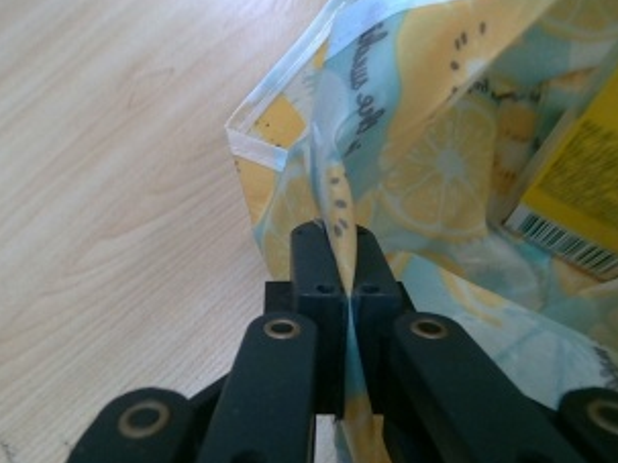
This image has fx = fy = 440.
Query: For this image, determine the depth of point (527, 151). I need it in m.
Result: 0.187m
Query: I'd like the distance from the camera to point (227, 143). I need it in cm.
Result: 21.0cm
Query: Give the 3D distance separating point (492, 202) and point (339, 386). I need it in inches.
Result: 5.0in
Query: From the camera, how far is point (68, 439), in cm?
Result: 16.5cm
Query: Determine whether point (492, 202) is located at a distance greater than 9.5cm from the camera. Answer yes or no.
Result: yes
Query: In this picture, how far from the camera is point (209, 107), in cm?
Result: 22.0cm
